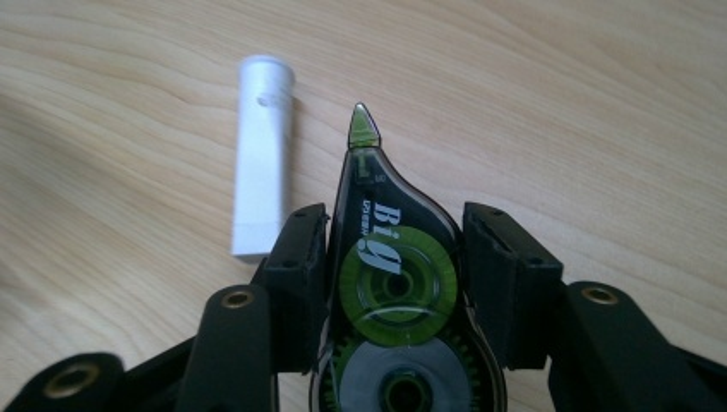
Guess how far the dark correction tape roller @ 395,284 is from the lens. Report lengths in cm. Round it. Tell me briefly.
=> Roughly 9 cm.
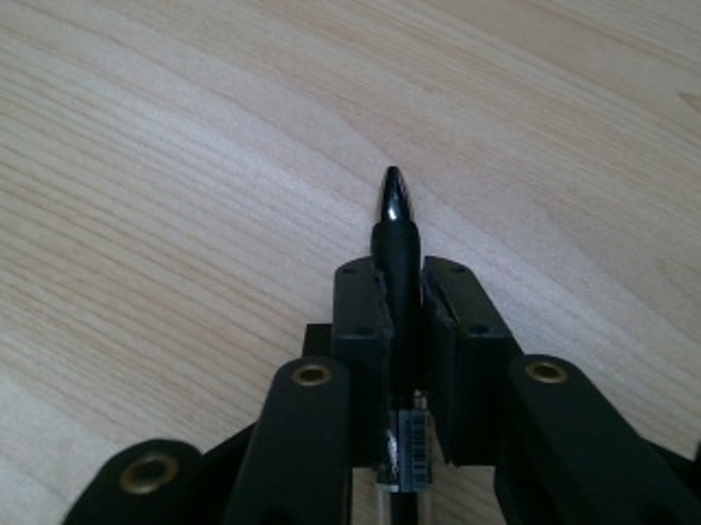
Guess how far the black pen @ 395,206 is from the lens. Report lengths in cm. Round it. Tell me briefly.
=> Roughly 10 cm.
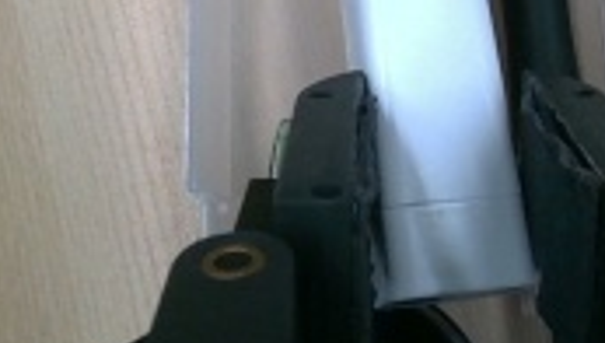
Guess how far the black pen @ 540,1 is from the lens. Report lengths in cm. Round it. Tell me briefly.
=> Roughly 12 cm.
